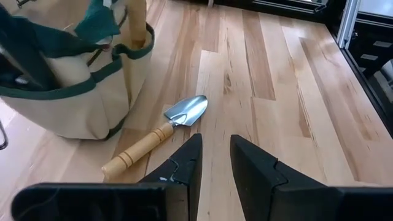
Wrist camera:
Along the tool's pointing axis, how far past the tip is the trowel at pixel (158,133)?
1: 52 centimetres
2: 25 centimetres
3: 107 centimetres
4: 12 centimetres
4
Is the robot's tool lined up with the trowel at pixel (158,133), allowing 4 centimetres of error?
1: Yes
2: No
2
